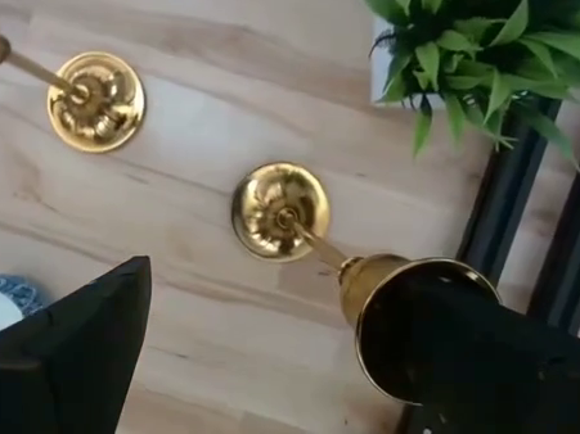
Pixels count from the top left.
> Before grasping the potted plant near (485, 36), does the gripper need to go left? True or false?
False
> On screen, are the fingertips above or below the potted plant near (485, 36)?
Below
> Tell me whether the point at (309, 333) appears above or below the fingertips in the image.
Below
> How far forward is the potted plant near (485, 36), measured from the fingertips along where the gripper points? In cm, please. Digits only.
6.8
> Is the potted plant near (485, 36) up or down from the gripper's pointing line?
up
